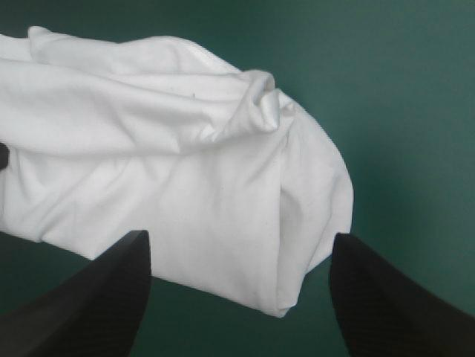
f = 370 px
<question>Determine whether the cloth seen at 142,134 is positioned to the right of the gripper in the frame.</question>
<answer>No.</answer>
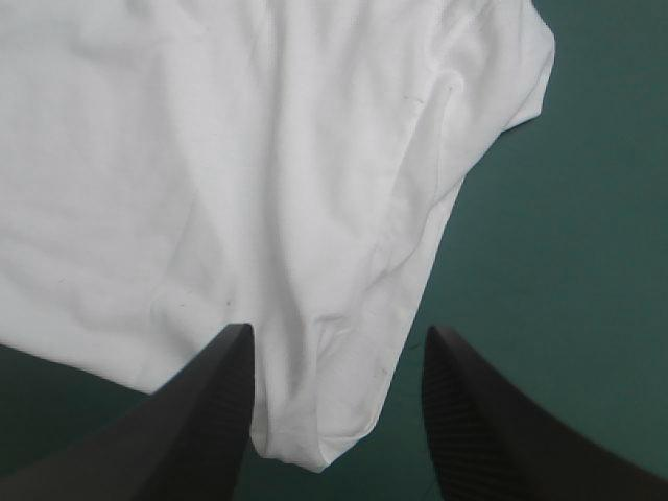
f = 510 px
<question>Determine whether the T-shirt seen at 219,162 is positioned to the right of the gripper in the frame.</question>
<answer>No.</answer>
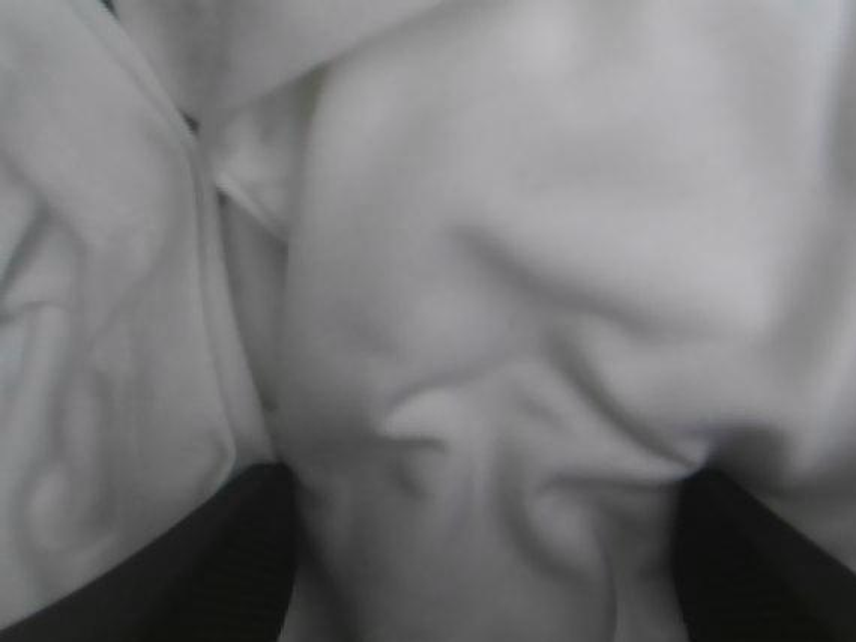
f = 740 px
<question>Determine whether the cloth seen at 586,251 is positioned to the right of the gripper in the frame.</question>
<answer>Yes.</answer>
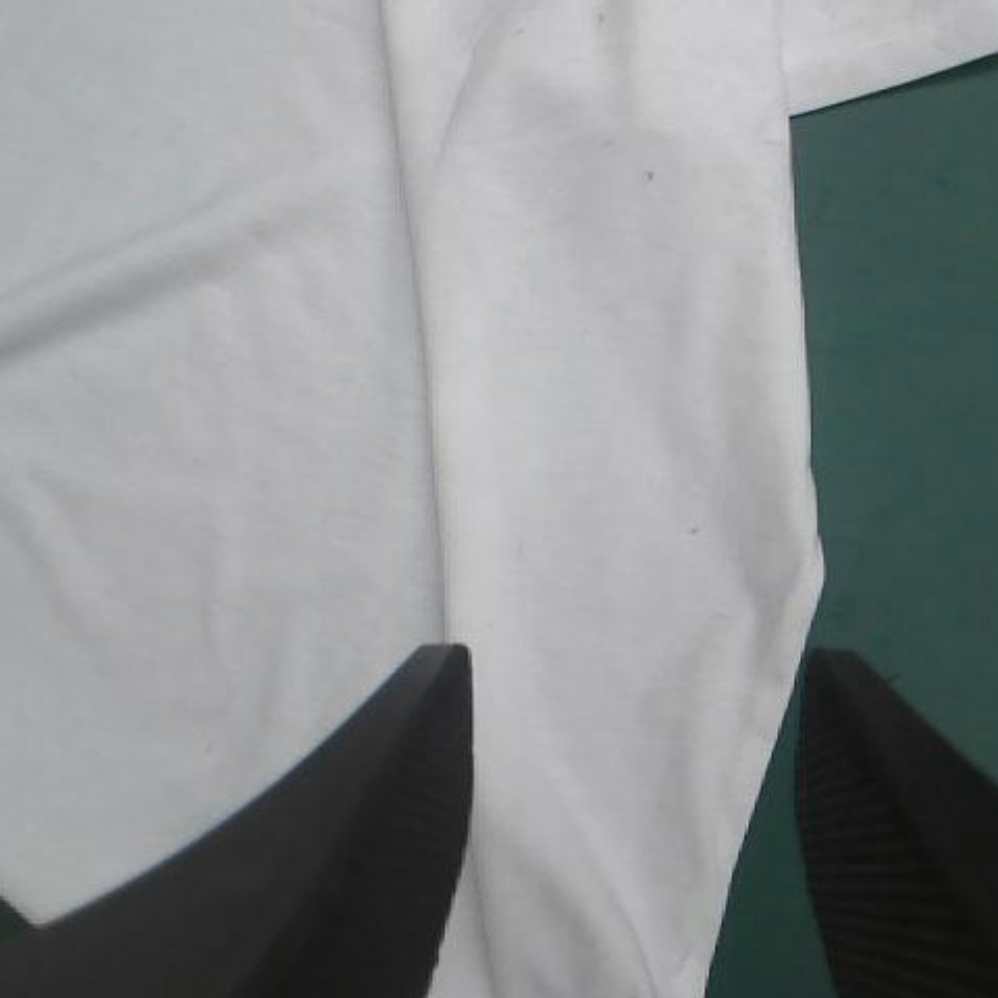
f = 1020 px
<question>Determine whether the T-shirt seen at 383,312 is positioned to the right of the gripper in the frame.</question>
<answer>No.</answer>
